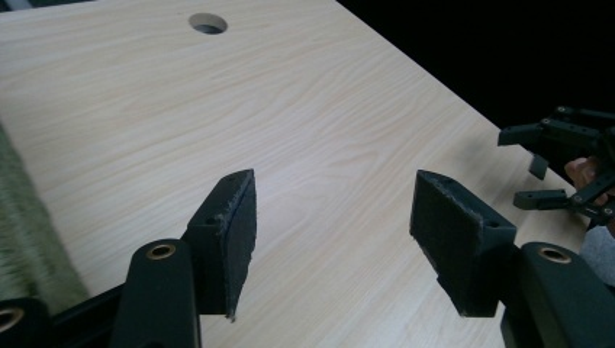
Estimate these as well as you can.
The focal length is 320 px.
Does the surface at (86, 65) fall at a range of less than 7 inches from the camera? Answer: no
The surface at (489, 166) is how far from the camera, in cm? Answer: 40.6 centimetres
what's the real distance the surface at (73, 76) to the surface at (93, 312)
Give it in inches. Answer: 13.3 inches
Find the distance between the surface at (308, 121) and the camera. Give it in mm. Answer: 363 millimetres
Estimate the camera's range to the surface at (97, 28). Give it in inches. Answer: 14.1 inches
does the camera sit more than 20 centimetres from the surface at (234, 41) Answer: yes
